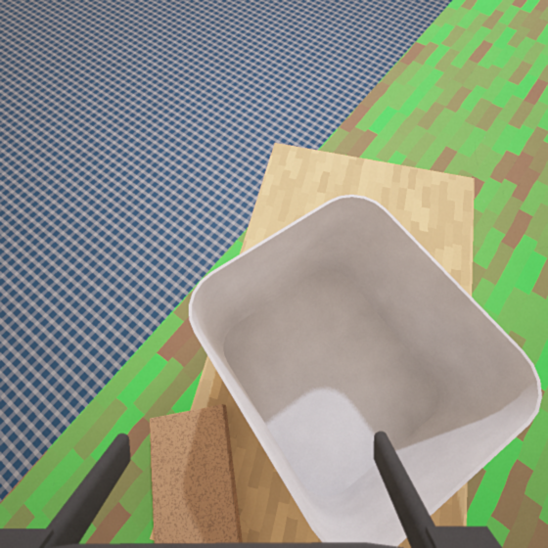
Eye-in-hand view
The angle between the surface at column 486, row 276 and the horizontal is 0 deg.
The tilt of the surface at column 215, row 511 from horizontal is 0 deg.
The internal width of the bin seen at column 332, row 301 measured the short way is 6.4in.
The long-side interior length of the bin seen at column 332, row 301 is 7.4in.
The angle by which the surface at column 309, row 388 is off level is 0 deg.
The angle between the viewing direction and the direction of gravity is 23 deg.
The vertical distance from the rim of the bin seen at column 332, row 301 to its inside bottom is 5.6in.
